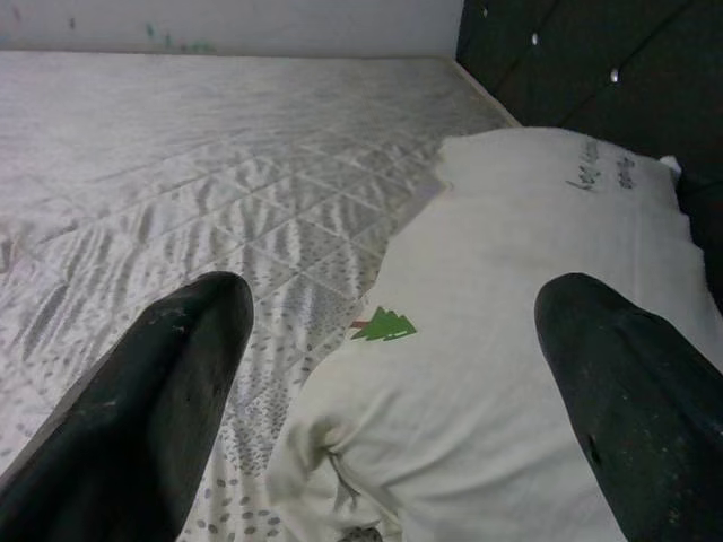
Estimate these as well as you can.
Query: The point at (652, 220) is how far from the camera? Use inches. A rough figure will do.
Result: Around 17 inches.
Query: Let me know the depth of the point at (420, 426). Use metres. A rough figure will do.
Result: 0.30 metres from the camera.
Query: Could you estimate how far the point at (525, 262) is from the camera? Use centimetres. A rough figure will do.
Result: Estimated at 37 centimetres.
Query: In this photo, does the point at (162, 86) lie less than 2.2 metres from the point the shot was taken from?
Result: Yes
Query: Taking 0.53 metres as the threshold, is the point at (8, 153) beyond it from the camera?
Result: Yes
